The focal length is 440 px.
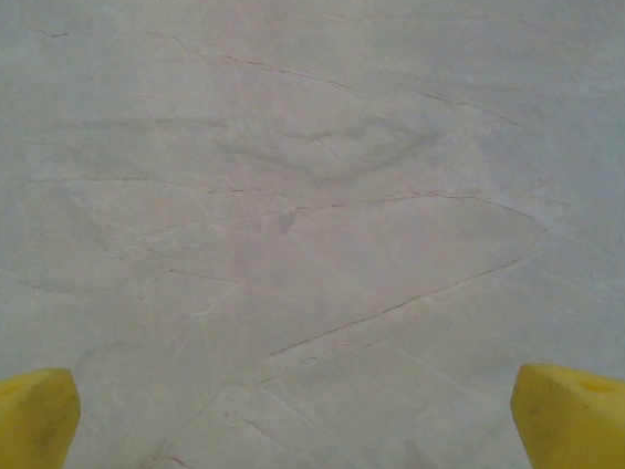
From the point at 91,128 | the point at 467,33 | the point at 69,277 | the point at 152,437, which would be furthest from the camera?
the point at 467,33

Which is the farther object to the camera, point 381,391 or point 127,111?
point 127,111

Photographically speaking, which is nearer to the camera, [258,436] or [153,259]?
[258,436]

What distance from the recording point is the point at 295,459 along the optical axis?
0.409ft

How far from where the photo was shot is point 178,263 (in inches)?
6.16

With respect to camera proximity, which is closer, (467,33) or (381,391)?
(381,391)

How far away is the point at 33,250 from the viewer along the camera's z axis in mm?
155

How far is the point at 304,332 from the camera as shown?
14.6cm

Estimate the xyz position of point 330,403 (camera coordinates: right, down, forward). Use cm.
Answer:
(0.5, 5.2, 13.4)

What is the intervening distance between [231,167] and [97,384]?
9.7 cm

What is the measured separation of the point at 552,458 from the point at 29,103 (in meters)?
0.238

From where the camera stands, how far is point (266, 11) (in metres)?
0.251

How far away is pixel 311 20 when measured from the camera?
0.813 ft

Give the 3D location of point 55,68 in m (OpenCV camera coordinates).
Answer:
(-0.132, -0.086, 0.214)

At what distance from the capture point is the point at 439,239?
16.9cm

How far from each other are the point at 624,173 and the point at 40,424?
0.229m

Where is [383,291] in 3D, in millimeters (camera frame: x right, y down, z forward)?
(25, 20, 156)

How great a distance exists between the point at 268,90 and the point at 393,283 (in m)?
0.116

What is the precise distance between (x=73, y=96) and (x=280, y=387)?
170mm

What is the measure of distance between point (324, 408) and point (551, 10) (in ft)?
0.891

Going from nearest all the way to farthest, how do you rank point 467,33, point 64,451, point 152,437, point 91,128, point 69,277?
1. point 64,451
2. point 152,437
3. point 69,277
4. point 91,128
5. point 467,33

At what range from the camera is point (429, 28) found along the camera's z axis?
9.83 inches

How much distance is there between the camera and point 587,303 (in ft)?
0.519
